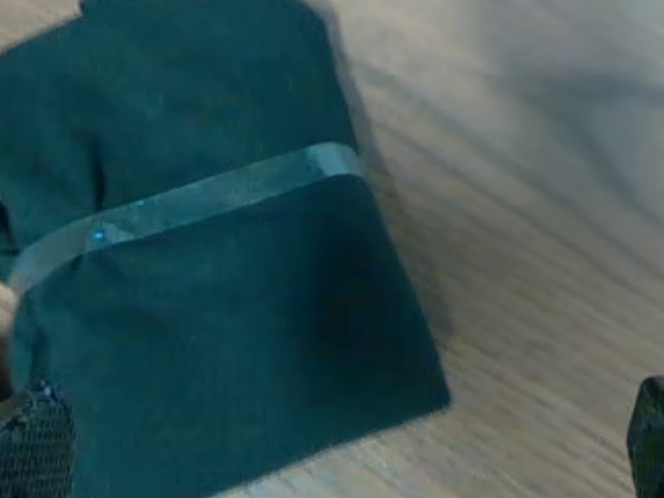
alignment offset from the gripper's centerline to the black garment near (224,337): Left: 3.4 centimeters / down: 6.2 centimeters.
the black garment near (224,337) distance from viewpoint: 20.6 centimeters.
